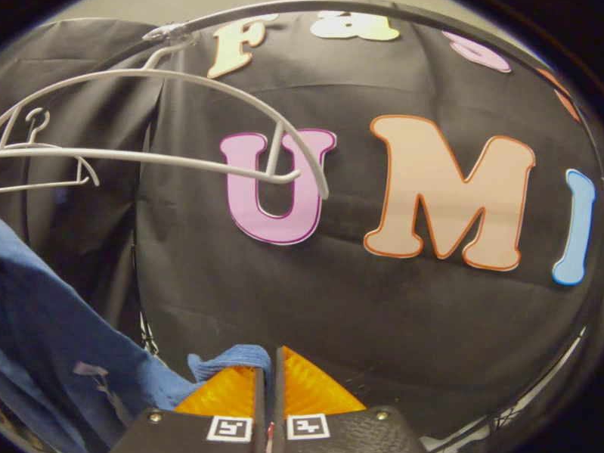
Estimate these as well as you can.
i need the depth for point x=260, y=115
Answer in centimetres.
51.5 centimetres or so.
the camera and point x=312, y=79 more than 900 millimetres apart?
nope
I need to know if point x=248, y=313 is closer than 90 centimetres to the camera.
yep
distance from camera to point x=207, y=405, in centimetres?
Roughly 6.4 centimetres from the viewpoint.
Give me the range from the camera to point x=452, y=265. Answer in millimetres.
Estimated at 398 millimetres.
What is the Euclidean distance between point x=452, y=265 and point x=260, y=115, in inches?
roughly 21.8 inches
